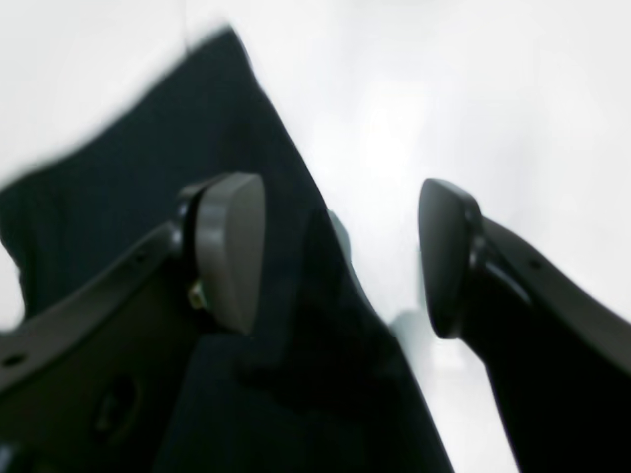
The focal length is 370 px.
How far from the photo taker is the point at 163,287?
79mm

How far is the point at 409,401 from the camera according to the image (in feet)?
0.57

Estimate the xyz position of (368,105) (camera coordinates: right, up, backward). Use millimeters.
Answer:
(26, 63, -175)

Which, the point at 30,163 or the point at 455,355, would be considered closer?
the point at 455,355

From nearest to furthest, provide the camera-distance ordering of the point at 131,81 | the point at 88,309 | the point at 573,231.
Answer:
the point at 88,309 < the point at 573,231 < the point at 131,81

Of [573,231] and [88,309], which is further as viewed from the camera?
[573,231]

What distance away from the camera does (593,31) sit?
14.8 centimetres

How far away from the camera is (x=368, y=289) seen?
178 mm

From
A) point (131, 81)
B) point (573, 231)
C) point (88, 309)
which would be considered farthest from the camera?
point (131, 81)

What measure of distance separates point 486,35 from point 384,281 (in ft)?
0.40

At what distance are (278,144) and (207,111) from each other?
1.70 inches

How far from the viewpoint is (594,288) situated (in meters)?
0.15

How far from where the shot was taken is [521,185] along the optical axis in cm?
15.8

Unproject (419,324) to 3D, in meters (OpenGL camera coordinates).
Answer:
(0.050, -0.042, -0.172)

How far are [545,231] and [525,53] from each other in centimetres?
8.0

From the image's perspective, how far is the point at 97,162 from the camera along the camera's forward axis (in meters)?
0.22

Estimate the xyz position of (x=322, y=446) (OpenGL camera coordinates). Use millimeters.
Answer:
(4, -106, -184)

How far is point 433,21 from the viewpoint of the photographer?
165mm

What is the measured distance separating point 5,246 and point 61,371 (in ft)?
0.78

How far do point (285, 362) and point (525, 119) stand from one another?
16.2 centimetres

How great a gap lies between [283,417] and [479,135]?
168mm

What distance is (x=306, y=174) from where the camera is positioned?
0.599ft
